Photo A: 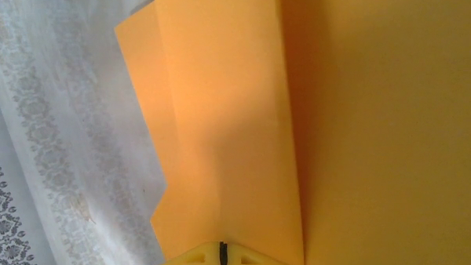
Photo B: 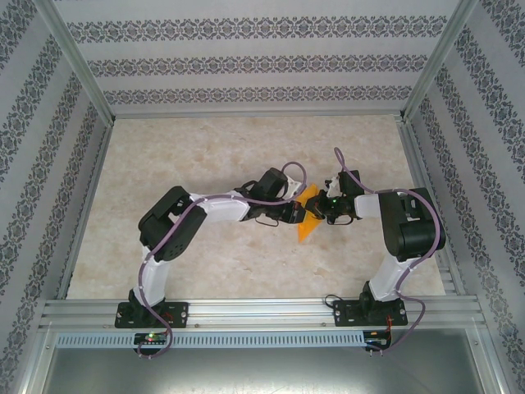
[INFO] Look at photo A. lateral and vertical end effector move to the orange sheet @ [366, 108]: 2.2 centimeters to the right; 5.6 centimeters up
